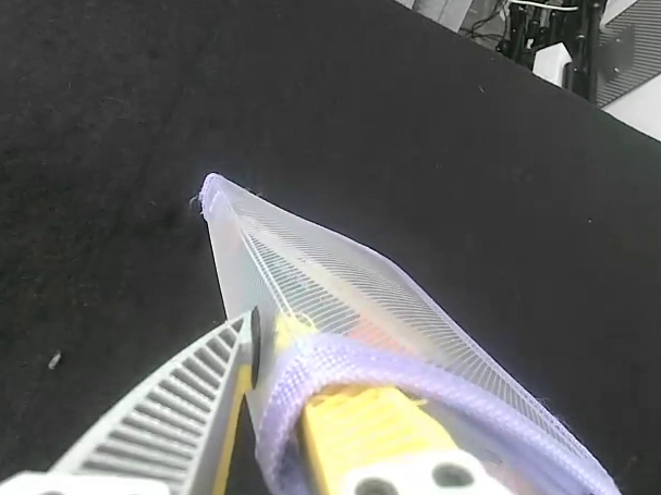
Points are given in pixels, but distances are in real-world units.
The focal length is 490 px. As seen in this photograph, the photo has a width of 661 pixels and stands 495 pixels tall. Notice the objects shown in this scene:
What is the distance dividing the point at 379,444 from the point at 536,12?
1.614 m

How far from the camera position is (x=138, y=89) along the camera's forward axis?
1.000 ft

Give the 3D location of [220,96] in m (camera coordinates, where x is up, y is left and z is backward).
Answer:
(0.099, 0.072, -0.321)

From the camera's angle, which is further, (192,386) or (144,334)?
(144,334)

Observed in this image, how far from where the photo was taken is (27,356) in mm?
249

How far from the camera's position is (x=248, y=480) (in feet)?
0.876

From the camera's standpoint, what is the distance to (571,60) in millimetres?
1248

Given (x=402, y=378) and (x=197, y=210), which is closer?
(x=402, y=378)

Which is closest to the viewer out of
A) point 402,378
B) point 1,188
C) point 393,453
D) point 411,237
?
point 393,453

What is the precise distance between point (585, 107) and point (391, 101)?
0.180m

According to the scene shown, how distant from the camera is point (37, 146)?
0.907ft

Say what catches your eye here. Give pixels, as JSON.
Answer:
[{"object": "purple mesh pouch", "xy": [337, 285]}]

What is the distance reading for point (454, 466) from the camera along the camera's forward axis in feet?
0.244

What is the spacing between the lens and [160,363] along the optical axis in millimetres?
268

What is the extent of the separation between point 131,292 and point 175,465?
213mm

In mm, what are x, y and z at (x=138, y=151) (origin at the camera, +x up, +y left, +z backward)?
(58, 115, -294)

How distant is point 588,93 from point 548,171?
95.1 centimetres

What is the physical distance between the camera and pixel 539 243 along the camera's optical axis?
373 millimetres
